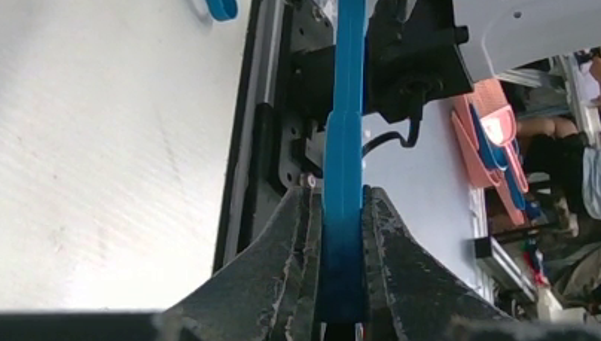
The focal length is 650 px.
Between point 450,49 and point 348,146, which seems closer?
point 348,146

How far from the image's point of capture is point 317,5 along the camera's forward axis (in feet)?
1.899

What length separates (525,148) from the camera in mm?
2685

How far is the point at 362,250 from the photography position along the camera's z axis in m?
0.113

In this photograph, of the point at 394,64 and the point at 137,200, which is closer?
the point at 137,200

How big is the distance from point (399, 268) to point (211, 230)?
31.0cm

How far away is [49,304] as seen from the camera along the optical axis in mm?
287

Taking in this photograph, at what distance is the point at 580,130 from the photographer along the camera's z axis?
249.3 centimetres

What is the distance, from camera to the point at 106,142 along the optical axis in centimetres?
33.3

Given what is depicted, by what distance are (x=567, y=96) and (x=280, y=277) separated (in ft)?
9.200

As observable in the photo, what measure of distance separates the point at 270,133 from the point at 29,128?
19.7 cm

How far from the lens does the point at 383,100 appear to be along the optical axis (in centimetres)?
45.4

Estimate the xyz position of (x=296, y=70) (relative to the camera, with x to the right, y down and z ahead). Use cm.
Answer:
(-0.1, -7.9, 50.6)

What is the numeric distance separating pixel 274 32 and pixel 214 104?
4.32 inches

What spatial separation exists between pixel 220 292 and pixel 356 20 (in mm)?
88

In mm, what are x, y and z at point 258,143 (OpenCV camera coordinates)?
(-27, -19, 454)

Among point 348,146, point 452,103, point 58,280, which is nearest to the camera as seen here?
point 348,146

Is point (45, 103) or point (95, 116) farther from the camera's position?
point (95, 116)

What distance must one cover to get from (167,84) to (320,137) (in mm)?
170

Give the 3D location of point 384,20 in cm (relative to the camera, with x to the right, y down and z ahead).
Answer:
(6.2, -10.8, 45.3)

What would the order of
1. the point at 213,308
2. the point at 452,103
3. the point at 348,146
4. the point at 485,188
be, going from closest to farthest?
the point at 213,308, the point at 348,146, the point at 452,103, the point at 485,188

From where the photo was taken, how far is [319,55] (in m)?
0.508

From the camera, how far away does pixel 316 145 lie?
20.08 inches
